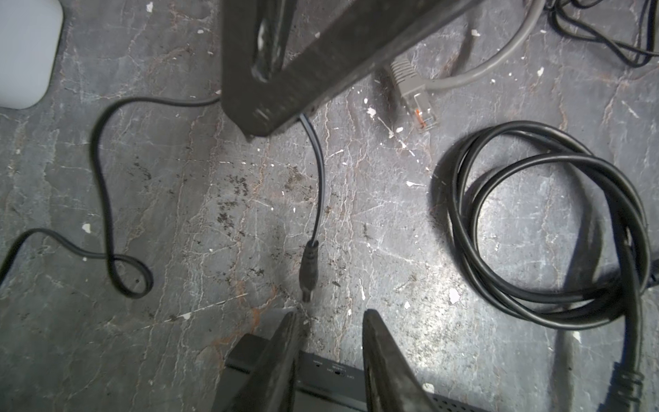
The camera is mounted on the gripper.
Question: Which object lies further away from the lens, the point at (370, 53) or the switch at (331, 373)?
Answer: switch at (331, 373)

